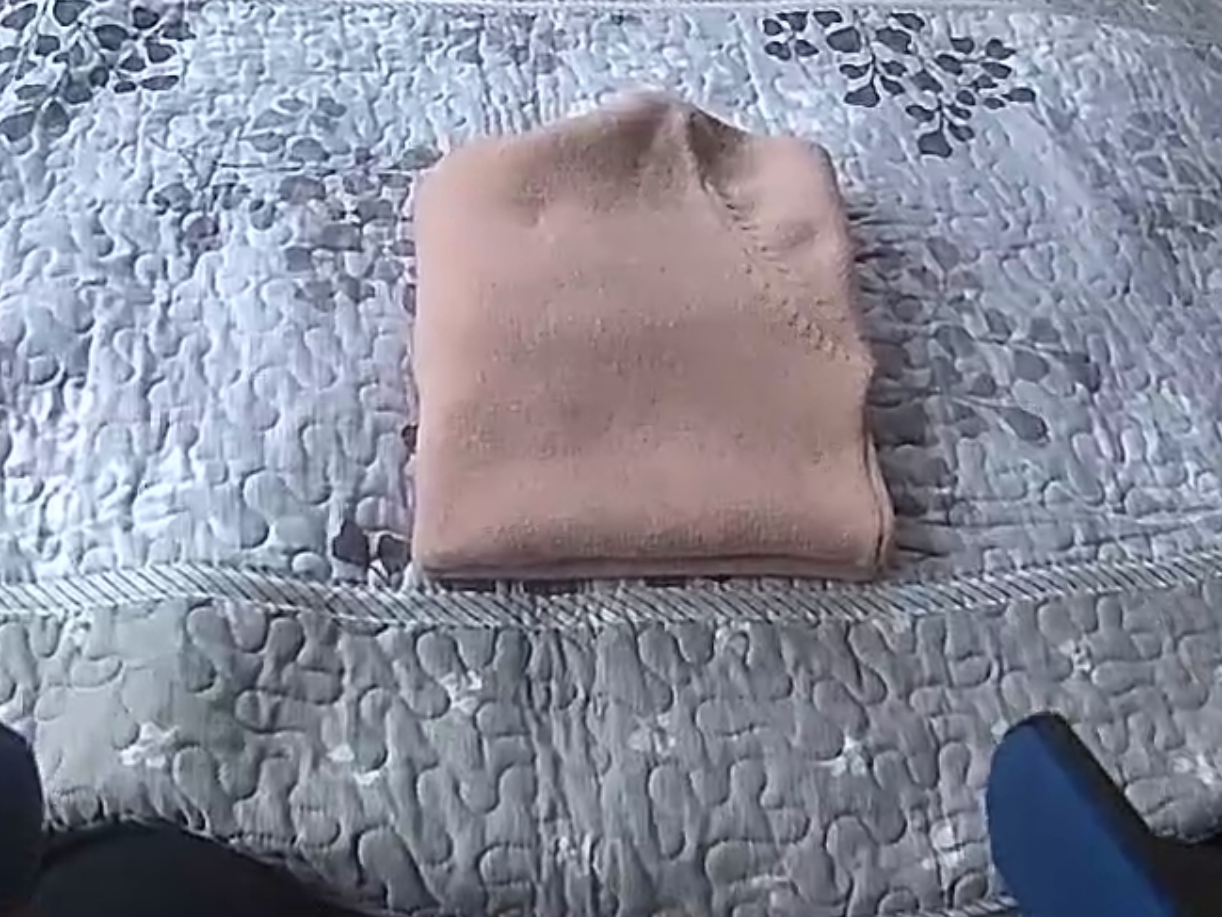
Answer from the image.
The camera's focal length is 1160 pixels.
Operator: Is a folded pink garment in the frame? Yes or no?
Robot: Yes
